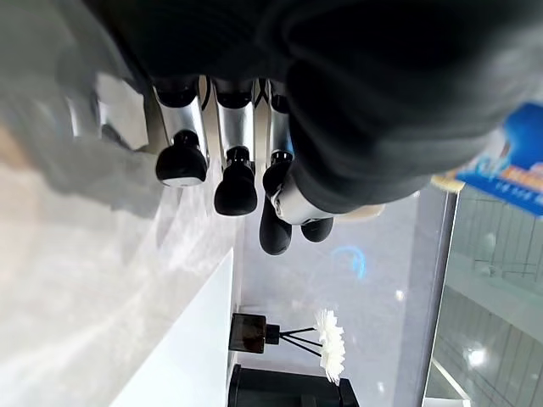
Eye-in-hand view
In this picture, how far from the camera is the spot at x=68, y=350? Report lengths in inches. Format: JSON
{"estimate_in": 2.8}
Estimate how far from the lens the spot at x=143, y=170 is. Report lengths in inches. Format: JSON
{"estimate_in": 3.9}
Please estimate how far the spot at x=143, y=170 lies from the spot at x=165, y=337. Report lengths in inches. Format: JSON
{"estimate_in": 3.7}
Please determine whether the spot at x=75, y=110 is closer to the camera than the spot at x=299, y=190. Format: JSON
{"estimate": true}
